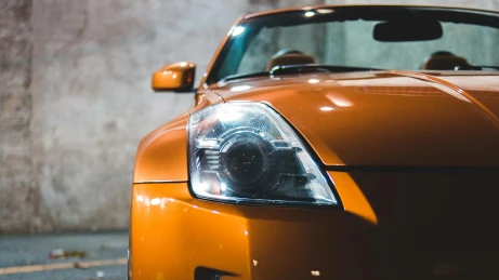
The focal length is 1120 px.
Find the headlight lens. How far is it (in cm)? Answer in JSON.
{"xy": [252, 158], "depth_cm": 286.1}
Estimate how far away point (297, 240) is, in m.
2.706
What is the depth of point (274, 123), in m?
2.913
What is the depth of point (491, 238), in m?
2.662
